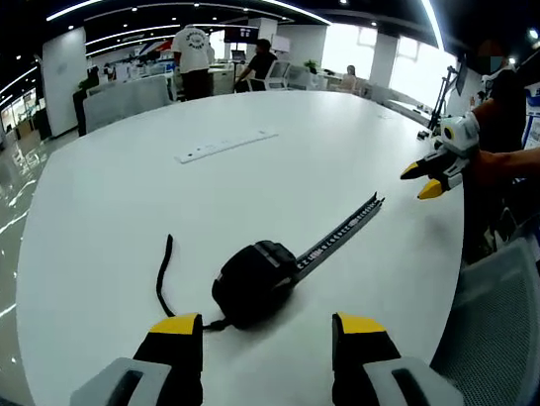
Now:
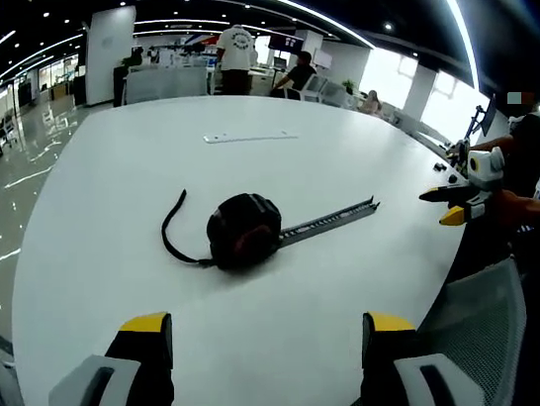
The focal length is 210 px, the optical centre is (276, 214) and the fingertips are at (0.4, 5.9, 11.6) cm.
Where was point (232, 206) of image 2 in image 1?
[238, 265]
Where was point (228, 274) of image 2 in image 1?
[248, 332]
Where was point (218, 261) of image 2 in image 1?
[232, 321]
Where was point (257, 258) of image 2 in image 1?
[276, 306]
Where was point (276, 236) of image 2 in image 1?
[292, 277]
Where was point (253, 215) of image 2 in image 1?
[267, 271]
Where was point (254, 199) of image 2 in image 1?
[263, 252]
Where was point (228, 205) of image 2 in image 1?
[232, 265]
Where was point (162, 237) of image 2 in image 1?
[160, 302]
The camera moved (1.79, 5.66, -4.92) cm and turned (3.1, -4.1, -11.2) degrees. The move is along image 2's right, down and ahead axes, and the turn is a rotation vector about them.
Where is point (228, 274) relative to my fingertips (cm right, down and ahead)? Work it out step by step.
Same point in image 1: (248, 332)
Lens distortion: too large to triangulate
Estimated depth ≈ 24.5 cm
Right of the camera ≈ -5.8 cm
Down from the camera ≈ 7.4 cm
From the fingertips = (right, down, depth) - fingertips = (-5.8, 7.4, 24.5) - (0.4, 5.9, 11.6) = (-6.2, 1.5, 12.9) cm
Between the fingers? no
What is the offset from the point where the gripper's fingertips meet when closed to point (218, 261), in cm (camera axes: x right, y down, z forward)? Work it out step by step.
Same point in image 1: (232, 321)
Lens distortion: too large to triangulate
Estimated depth ≈ 24.2 cm
Right of the camera ≈ -7.0 cm
Down from the camera ≈ 5.8 cm
From the fingertips = (right, down, depth) - fingertips = (-7.0, 5.8, 24.2) - (0.4, 5.9, 11.6) = (-7.4, -0.1, 12.6) cm
Between the fingers? no
